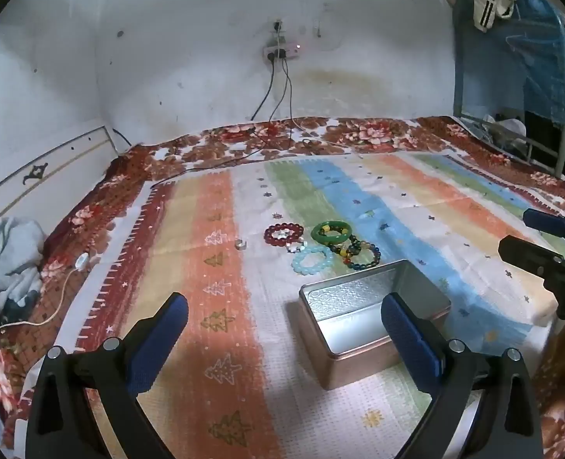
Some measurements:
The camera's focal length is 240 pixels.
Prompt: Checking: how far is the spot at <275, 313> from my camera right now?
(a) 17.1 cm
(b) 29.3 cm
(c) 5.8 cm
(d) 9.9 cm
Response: (b) 29.3 cm

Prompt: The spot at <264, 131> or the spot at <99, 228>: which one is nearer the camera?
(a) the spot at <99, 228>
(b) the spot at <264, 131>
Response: (a) the spot at <99, 228>

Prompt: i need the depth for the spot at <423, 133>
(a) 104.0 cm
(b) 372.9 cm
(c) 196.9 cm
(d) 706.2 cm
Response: (a) 104.0 cm

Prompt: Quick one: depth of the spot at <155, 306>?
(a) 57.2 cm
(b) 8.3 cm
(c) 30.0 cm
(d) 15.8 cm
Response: (c) 30.0 cm

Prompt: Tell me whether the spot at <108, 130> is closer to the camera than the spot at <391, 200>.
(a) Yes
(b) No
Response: (b) No

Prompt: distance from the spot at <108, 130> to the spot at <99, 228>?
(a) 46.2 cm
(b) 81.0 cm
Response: (b) 81.0 cm

